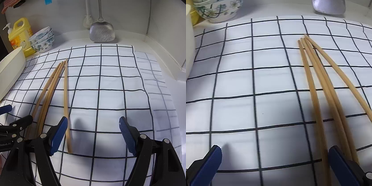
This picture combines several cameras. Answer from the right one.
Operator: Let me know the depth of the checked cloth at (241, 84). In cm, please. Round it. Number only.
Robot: 15
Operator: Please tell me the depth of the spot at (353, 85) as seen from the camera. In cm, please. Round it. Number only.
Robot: 16
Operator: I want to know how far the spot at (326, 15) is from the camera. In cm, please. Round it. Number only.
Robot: 30
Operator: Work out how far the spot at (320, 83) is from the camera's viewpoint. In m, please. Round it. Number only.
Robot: 0.16
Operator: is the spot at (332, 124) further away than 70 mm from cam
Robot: yes
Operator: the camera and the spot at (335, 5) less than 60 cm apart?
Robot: yes
